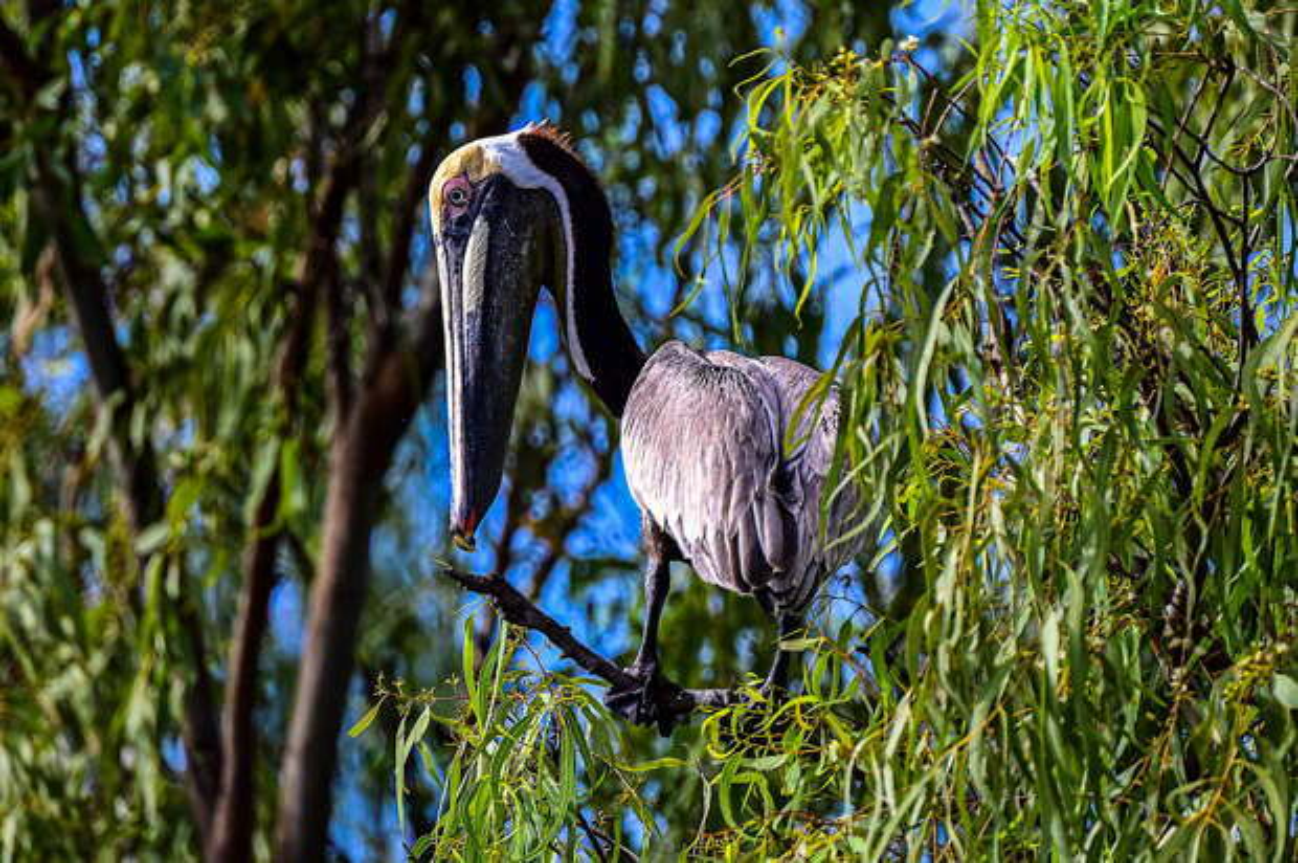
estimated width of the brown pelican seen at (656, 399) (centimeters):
26.7
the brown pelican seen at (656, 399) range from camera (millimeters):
2478
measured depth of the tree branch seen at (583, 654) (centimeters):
238.3
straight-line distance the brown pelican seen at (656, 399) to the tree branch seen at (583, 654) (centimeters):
24.7
